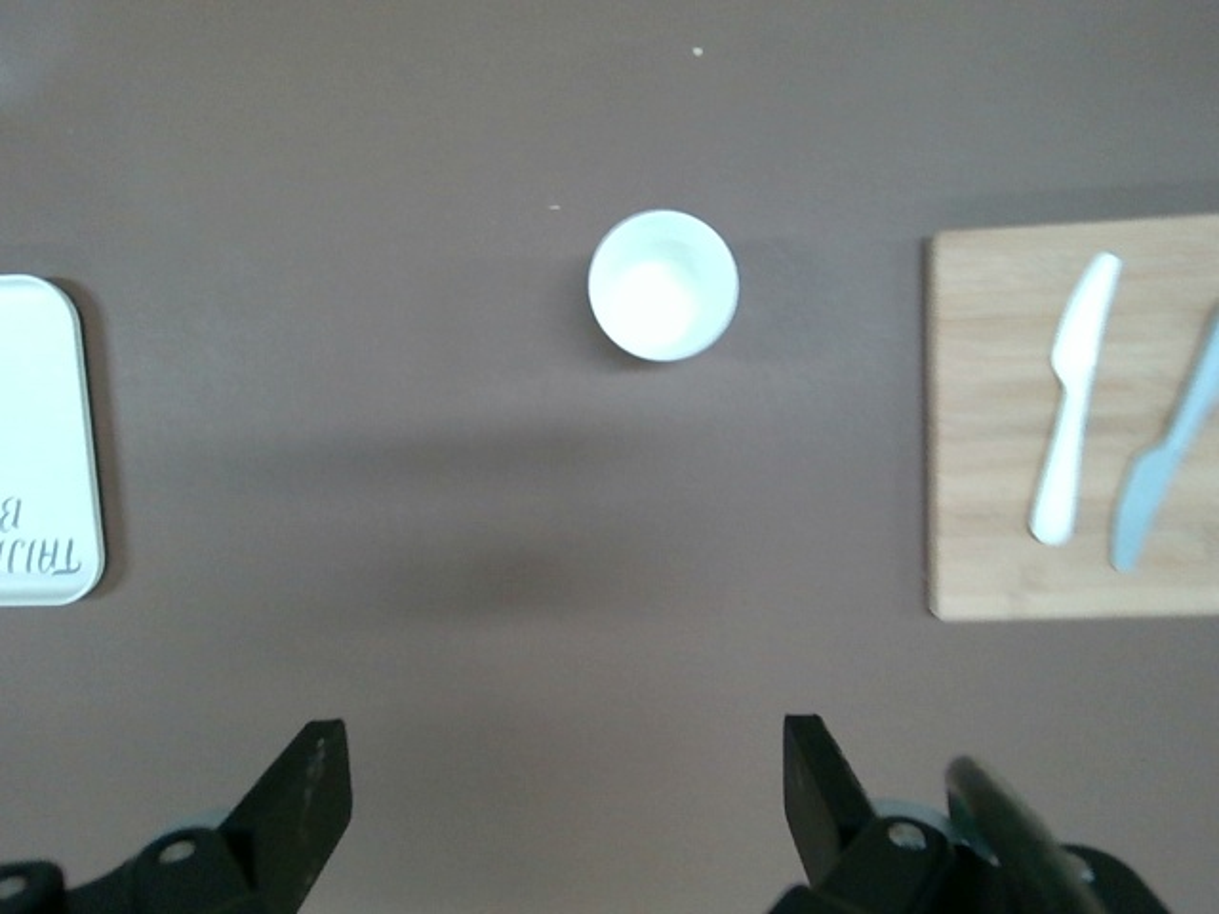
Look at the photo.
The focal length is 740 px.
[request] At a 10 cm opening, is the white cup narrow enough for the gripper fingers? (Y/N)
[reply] Y.
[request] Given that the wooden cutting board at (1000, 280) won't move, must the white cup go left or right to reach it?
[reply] right
